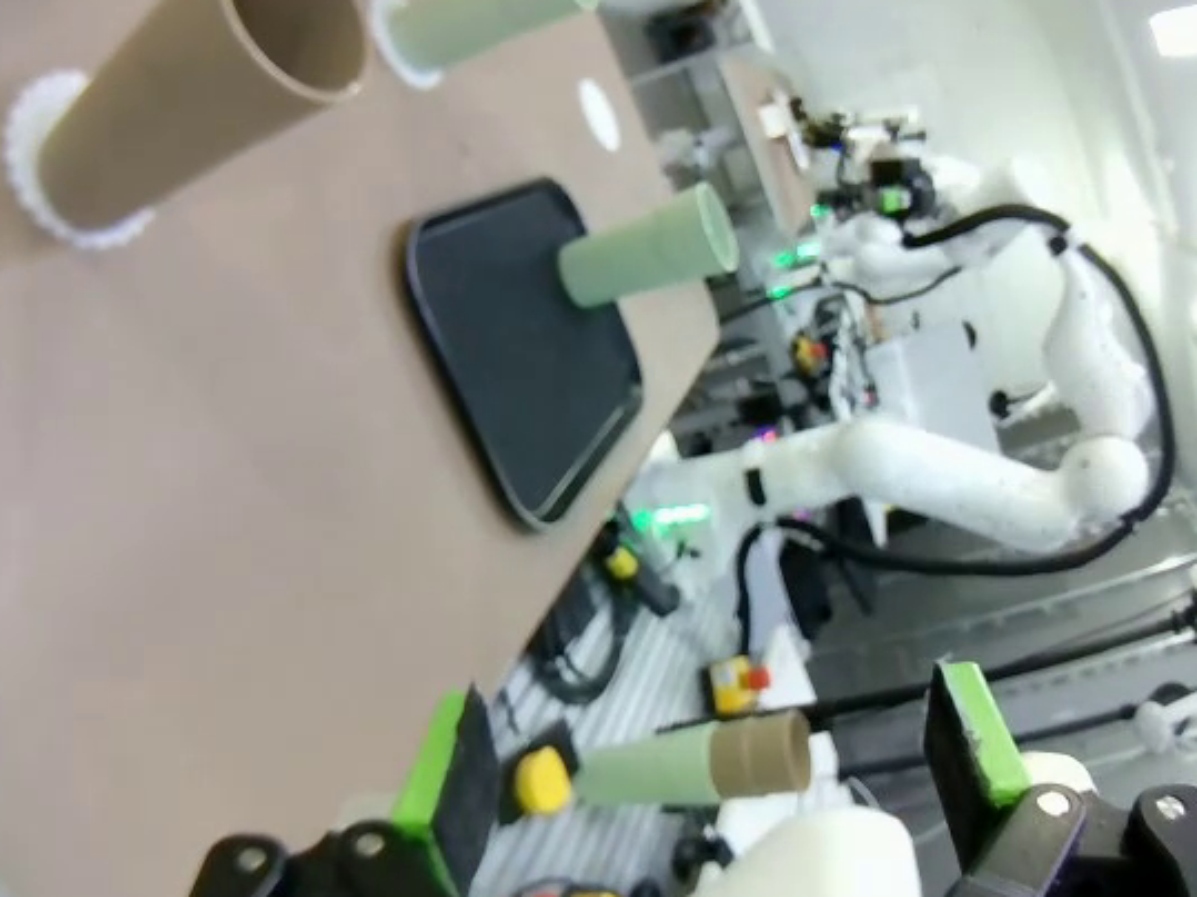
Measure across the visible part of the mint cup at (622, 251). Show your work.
Real span ≈ 17.6 cm
Opposite edges: (560, 267), (730, 224)
Apparent span = √((730 - 560)² + (267 - 224)²) = 175 px
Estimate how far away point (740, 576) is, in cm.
133.0
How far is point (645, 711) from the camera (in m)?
1.02
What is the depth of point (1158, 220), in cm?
385.3
